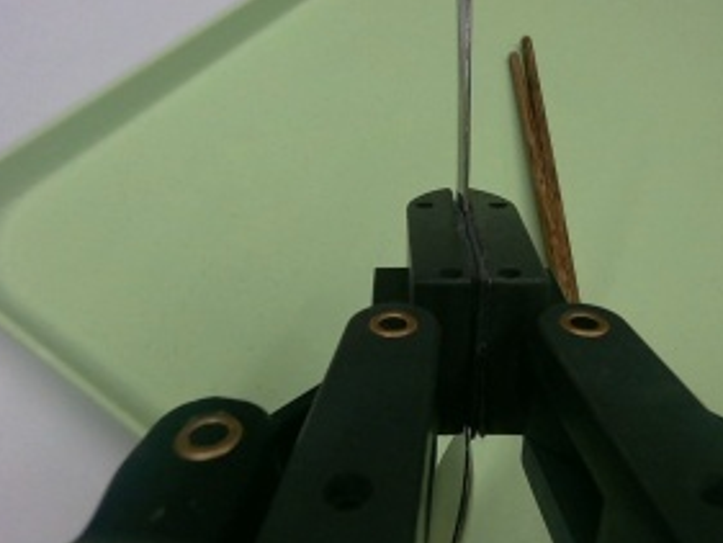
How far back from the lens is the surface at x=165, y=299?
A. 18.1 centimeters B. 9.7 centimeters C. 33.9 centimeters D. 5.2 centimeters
A
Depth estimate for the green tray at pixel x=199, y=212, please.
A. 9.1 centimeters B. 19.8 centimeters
B
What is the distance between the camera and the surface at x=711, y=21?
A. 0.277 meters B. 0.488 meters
A
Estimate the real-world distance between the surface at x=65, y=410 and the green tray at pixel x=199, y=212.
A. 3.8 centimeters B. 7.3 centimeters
B
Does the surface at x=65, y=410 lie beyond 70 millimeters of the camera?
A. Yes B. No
A
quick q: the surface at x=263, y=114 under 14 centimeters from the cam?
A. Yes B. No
B
